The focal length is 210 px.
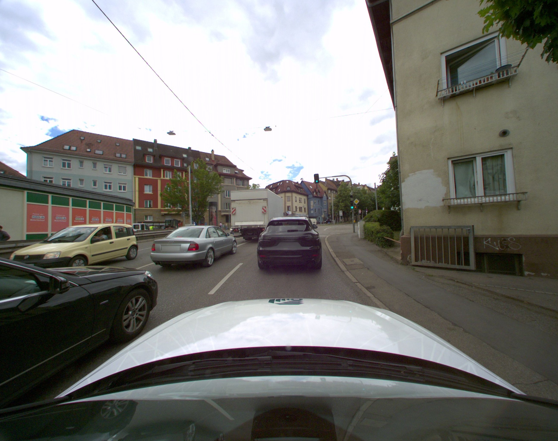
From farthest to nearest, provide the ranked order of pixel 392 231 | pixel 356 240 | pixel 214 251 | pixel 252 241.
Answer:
pixel 252 241, pixel 356 240, pixel 392 231, pixel 214 251

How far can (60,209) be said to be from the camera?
41.4 feet

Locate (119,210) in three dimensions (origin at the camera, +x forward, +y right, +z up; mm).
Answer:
(17285, -13553, 714)

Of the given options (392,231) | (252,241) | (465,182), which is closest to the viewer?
(465,182)

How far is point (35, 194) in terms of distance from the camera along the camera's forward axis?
11393 millimetres

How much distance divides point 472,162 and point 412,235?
2.39 meters

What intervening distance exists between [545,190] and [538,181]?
24 centimetres

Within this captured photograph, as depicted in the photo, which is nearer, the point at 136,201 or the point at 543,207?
the point at 543,207

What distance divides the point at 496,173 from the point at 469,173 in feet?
1.67

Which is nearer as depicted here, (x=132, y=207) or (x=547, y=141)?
(x=547, y=141)

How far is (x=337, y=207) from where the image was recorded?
64.7 metres

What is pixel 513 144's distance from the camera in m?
5.07

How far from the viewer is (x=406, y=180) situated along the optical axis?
6327 mm

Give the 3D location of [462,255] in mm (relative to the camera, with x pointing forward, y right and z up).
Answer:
(5760, 4949, -990)

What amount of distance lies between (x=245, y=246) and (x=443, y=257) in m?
9.19

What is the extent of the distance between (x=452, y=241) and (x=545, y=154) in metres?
2.64

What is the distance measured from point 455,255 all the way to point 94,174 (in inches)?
2090

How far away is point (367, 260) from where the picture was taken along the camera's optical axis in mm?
6828

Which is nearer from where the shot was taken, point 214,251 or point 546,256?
point 546,256

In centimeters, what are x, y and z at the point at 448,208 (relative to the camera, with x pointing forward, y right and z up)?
(574, 456, 29)

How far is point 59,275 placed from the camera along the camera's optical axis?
74.7 inches

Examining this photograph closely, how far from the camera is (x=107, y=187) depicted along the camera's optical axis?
4057 centimetres

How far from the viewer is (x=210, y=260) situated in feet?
23.1
